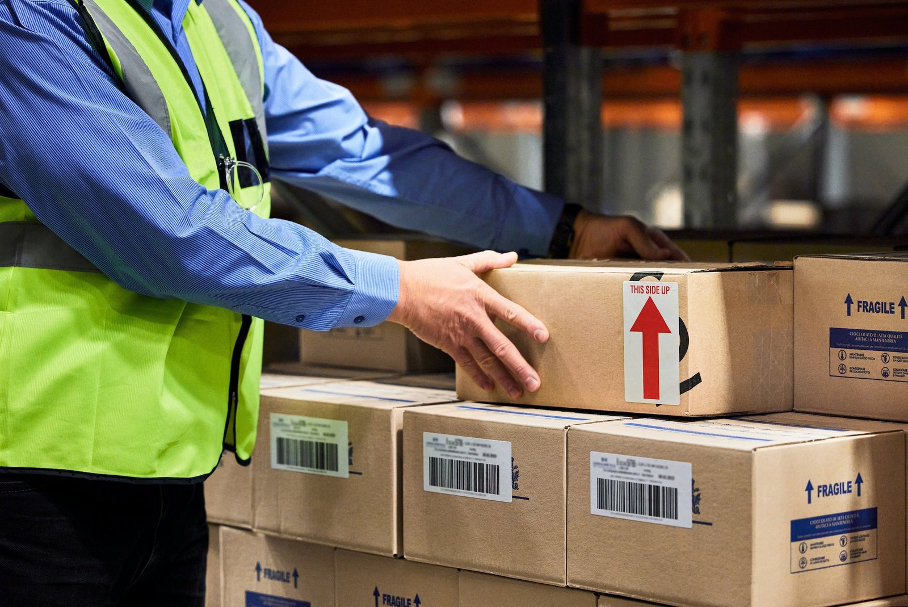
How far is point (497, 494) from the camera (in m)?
2.413
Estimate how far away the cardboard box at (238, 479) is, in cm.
263.9
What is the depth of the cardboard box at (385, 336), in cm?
282.3
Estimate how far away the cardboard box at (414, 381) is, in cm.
272.7
